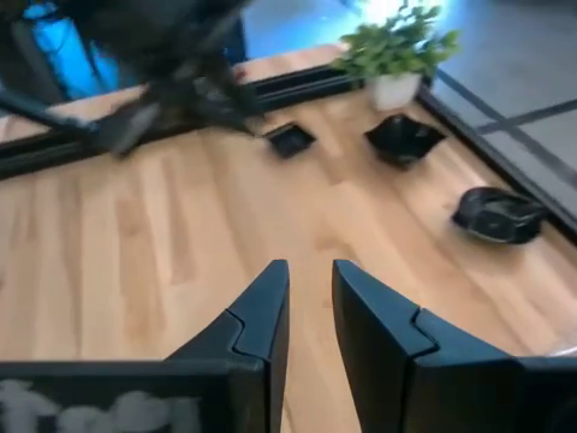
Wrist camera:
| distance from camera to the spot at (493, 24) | 8.9 ft |
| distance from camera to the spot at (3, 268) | 1.5 ft |
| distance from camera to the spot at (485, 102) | 6.9 ft |
